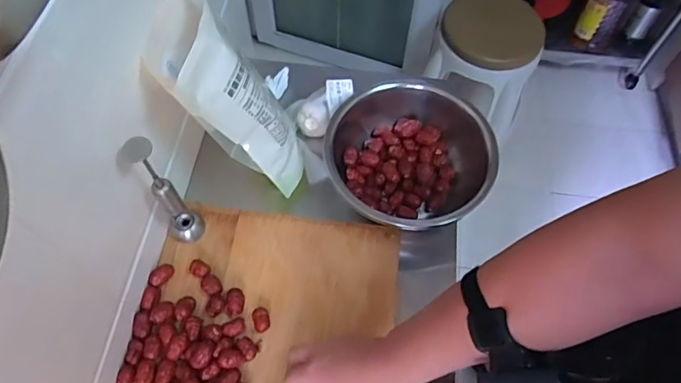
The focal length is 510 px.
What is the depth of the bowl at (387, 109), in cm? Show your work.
Edge pixels: (322, 154), (498, 154)
Actual size ≈ 25.2 cm
Apparent size = 498 − 322 = 176 px
Distance from the camera = focal length × actual size ÷ apparent size = 510 × 25.2 ÷ 176 = 73.0 cm
